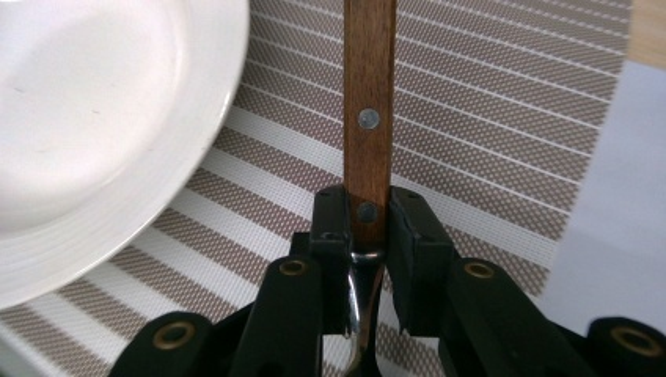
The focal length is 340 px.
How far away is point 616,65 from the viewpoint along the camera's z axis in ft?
0.48

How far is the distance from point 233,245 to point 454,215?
95 millimetres

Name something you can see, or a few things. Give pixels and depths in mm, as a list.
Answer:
- plate [102, 124]: 167 mm

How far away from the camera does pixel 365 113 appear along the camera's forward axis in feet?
0.27

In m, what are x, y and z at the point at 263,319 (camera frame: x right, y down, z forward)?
(-0.011, 0.021, 0.055)

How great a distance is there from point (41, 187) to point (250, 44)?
0.401 ft

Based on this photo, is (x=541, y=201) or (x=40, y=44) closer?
(x=541, y=201)

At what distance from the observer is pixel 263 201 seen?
0.500 ft

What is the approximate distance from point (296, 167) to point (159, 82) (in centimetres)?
8.1

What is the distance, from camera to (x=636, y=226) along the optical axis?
0.13 metres

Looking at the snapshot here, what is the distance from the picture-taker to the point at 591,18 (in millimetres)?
156

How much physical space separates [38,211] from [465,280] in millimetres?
177

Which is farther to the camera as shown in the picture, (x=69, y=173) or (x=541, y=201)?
(x=69, y=173)

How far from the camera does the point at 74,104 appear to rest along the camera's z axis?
17.3cm

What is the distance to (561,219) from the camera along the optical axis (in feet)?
0.43

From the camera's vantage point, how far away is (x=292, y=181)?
0.502ft

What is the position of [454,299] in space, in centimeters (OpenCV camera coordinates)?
(2.3, 2.1, 6.4)
